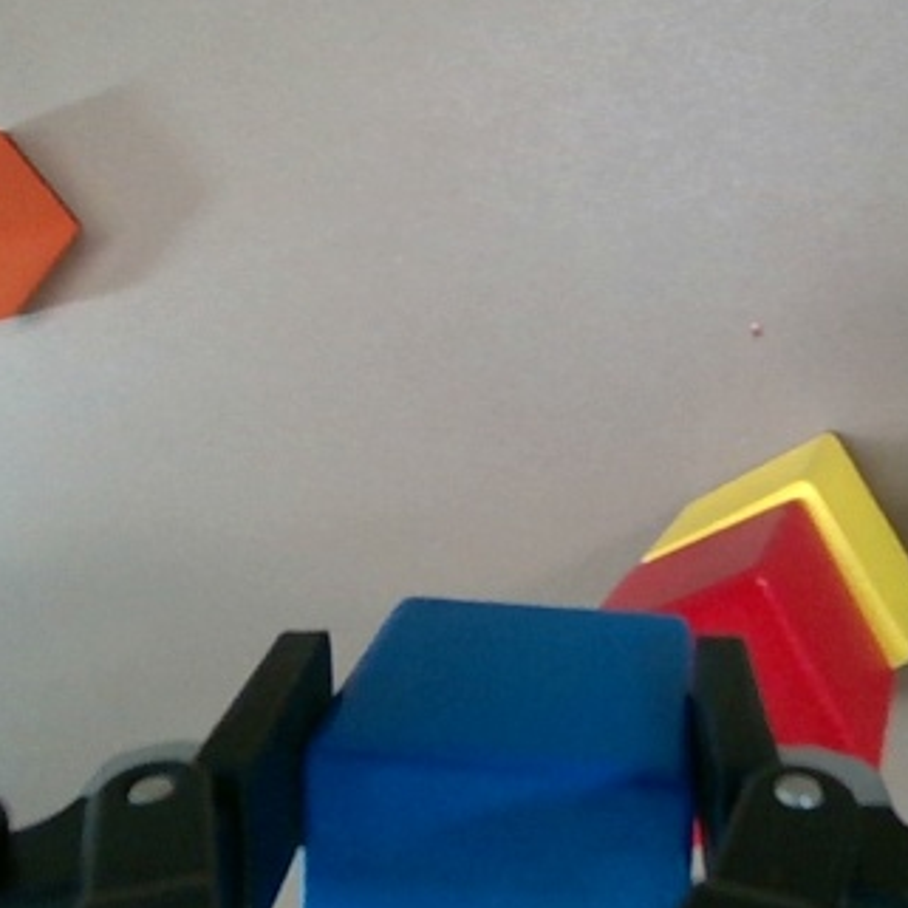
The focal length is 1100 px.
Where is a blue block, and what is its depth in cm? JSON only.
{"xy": [499, 770], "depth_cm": 13.1}
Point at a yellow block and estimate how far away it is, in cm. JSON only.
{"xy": [818, 476], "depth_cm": 27.0}
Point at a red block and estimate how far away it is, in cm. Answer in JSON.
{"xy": [762, 581], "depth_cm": 22.0}
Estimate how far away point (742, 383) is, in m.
0.311
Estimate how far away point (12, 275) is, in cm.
37.2
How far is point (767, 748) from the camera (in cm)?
12.5
